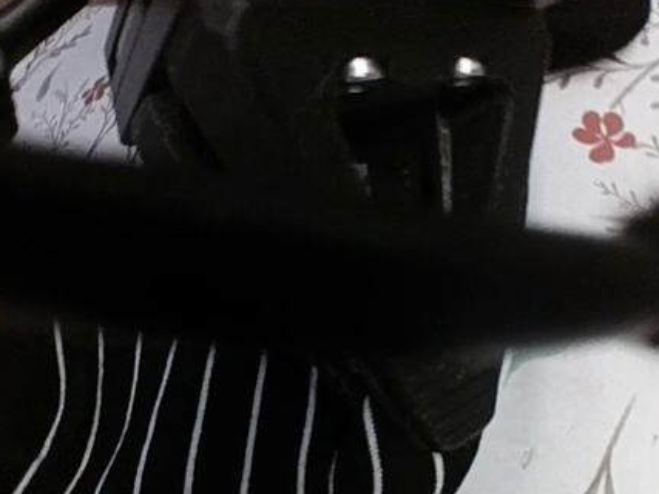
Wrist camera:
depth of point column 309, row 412 104 millimetres
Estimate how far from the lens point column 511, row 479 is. 95 millimetres
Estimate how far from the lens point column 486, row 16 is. 80 millimetres
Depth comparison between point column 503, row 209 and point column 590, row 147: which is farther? point column 590, row 147
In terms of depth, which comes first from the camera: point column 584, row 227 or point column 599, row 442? point column 599, row 442
